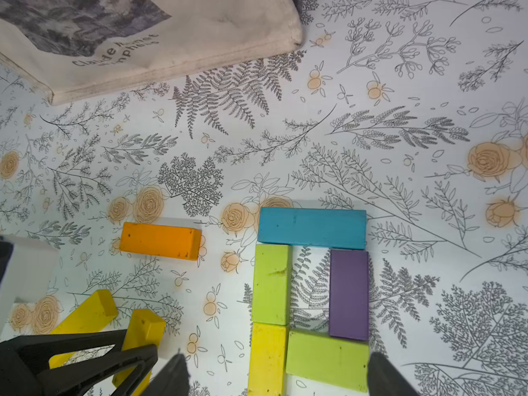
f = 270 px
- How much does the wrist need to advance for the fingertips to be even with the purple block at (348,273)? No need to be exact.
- 10 centimeters
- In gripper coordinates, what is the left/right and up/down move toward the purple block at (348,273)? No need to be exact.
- 6 centimeters to the right; 4 centimeters down
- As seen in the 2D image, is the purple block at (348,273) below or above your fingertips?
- above
